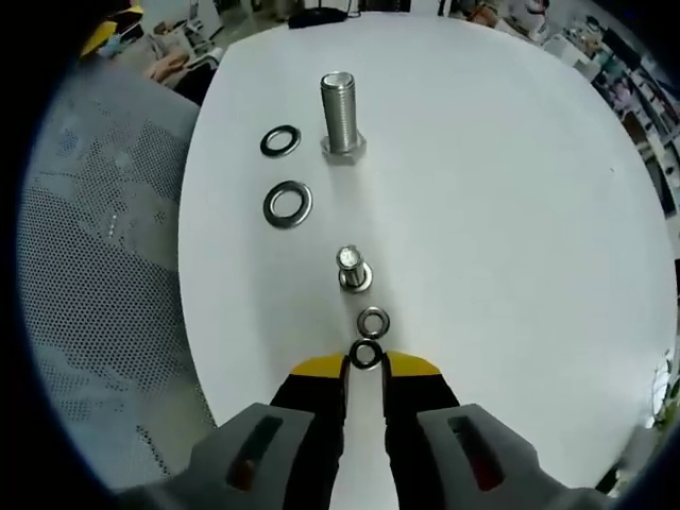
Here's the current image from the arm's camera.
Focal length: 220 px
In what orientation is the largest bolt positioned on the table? Upright, resting on its head.
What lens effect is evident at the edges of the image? Fisheye distortion with dark, vignetted corners.
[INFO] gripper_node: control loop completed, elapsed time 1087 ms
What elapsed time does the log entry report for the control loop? The log entry reports an elapsed time of 1087 ms.
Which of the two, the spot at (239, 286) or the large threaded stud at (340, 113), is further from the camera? the spot at (239, 286)
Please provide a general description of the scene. A gripper with yellow-tipped fingers reaches over a white table on which two metal bolts and several metal rings are arranged. A grey perforated surface lies to the left of the table. A cluttered room is visible in the background.
